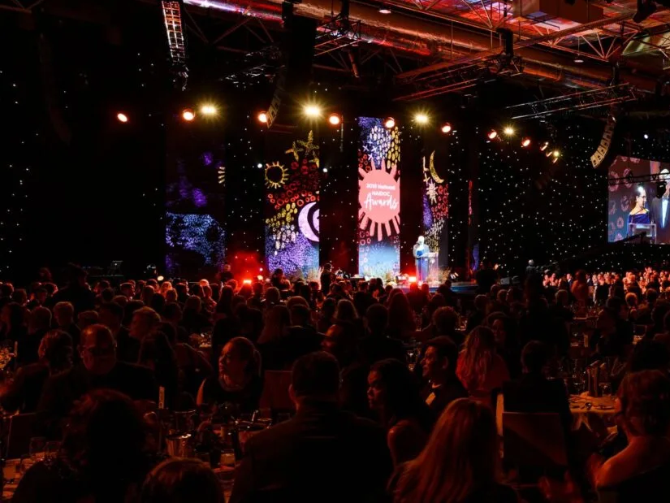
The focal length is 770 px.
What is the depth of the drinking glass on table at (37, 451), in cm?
323.2
